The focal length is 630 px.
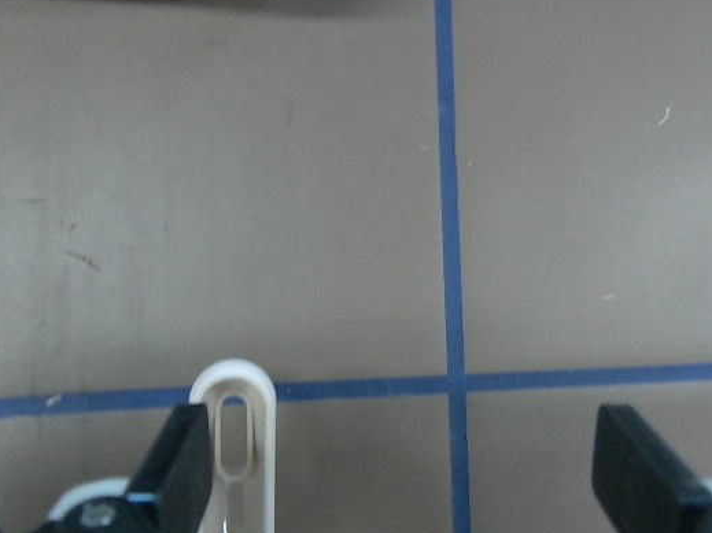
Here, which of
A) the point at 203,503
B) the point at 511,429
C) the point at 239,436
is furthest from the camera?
the point at 511,429

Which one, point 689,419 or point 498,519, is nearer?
point 498,519

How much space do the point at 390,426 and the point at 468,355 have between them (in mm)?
56

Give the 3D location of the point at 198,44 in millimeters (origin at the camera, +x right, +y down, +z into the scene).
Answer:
(-82, -116, 331)

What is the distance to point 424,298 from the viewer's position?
13.17 inches

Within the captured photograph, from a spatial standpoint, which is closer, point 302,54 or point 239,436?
point 239,436

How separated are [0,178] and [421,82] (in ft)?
0.723

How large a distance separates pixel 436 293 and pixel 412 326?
22 mm

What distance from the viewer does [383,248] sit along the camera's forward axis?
13.15 inches

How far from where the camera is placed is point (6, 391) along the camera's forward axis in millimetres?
299

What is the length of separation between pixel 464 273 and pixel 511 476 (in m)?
0.109

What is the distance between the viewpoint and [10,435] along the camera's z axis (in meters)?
0.298

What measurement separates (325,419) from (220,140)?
0.153 meters

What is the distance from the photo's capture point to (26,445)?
0.298m

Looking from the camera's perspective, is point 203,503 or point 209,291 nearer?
point 203,503

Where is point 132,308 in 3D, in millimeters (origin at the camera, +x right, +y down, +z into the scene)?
(-110, 21, 312)

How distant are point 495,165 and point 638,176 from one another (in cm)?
8.5

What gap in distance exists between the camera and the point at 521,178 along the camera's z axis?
0.350 meters

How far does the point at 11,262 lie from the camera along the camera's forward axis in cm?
30.6

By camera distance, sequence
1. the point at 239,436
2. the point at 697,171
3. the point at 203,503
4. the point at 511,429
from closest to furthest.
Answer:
the point at 203,503
the point at 239,436
the point at 511,429
the point at 697,171

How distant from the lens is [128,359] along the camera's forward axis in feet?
1.014

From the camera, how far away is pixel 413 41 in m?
0.349

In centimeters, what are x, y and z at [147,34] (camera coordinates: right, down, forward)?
(-10.7, -11.9, 32.7)
